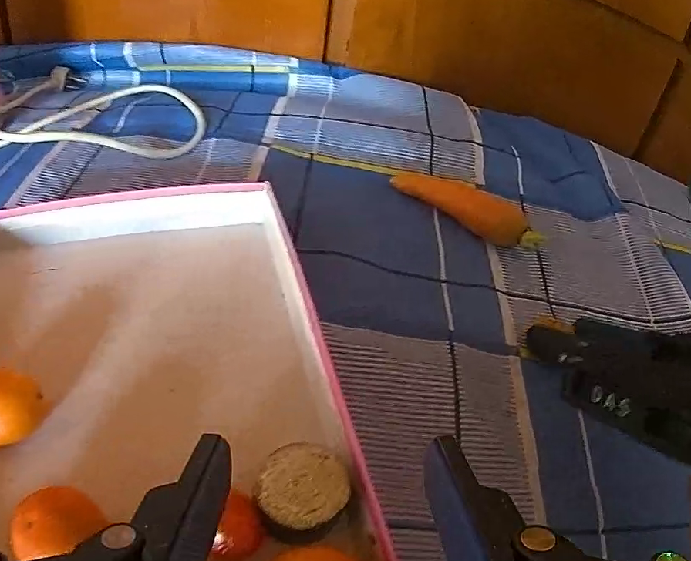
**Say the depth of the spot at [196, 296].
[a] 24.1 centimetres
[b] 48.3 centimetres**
[a]

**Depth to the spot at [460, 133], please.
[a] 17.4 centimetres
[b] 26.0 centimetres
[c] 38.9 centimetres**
[c]

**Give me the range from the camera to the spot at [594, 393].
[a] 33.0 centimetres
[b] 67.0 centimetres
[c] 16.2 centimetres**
[c]

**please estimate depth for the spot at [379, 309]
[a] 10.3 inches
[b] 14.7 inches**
[a]

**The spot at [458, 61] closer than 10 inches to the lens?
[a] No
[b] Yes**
[a]

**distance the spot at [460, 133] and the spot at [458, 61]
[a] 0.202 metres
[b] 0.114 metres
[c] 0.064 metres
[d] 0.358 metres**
[b]

